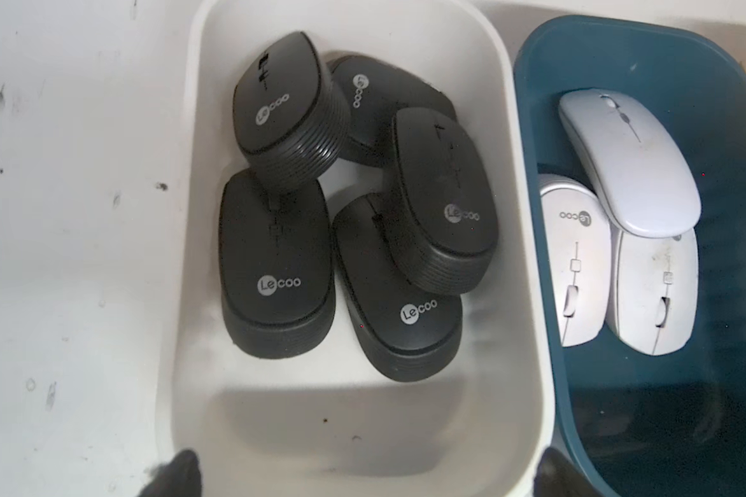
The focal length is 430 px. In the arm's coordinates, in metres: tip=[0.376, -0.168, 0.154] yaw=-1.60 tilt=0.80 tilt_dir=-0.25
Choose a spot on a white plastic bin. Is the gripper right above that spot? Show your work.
White plastic bin: pixel (352, 447)
Where the gripper would land: (307, 412)
Offset right in the image ≈ 0.024 m
Offset up in the image ≈ -0.016 m
Image right, in the arm's axes = (cos(yaw), sin(yaw)) = (cos(-1.60), sin(-1.60)) = (-0.029, -1.000)
Image up, in the arm's axes = (-sin(yaw), cos(yaw)) = (1.000, -0.029)
Move = offset right × image right + offset up × image up = 0.024 × (-0.029, -1.000) + (-0.016) × (1.000, -0.029) = (-0.017, -0.024) m
Target = tip + move = (0.376, -0.168) + (-0.017, -0.024) = (0.359, -0.192) m
Length of the move = √((-0.017)² + (-0.024)²) = 0.029 m
Lined up (within 0.02 m)? 0.029 ≥ 0.02, so no
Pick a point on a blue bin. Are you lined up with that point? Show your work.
Blue bin: pixel (717, 433)
Where the gripper would land: (307, 412)
Offset right in the image ≈ 0.243 m
Offset up in the image ≈ -0.014 m
Image right, in the arm's axes = (cos(yaw), sin(yaw)) = (cos(-1.60), sin(-1.60)) = (-0.029, -1.000)
Image up, in the arm's axes = (-sin(yaw), cos(yaw)) = (1.000, -0.029)
Move = offset right × image right + offset up × image up = 0.243 × (-0.029, -1.000) + (-0.014) × (1.000, -0.029) = (-0.021, -0.243) m
Target = tip + move = (0.376, -0.168) + (-0.021, -0.243) = (0.355, -0.411) m
Length of the move = √((-0.021)² + (-0.243)²) = 0.244 m
Lined up (within 0.02 m)? 0.244 ≥ 0.02, so no
